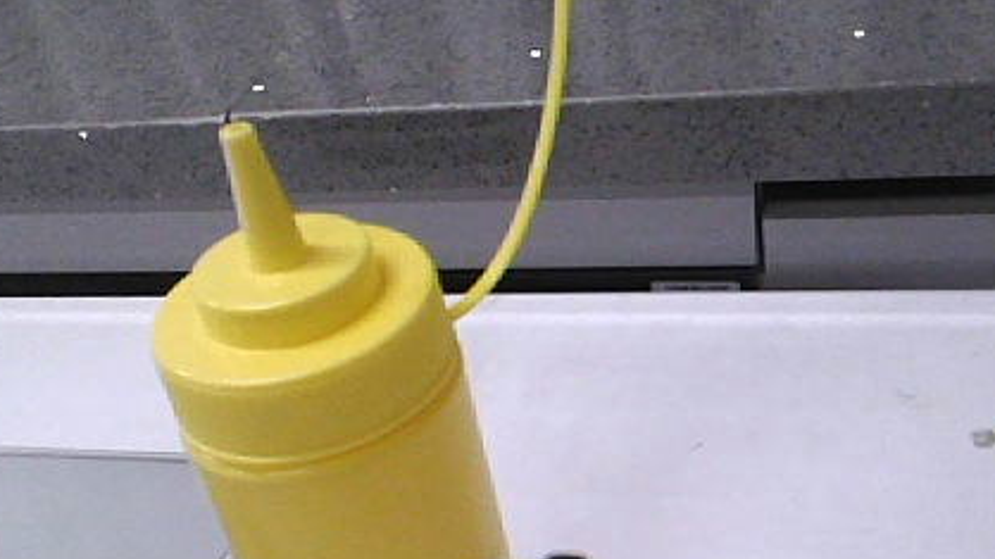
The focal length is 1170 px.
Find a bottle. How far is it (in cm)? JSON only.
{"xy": [305, 341], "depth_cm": 23.6}
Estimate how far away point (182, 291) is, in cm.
26.1
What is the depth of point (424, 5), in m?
0.59
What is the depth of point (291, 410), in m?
0.23
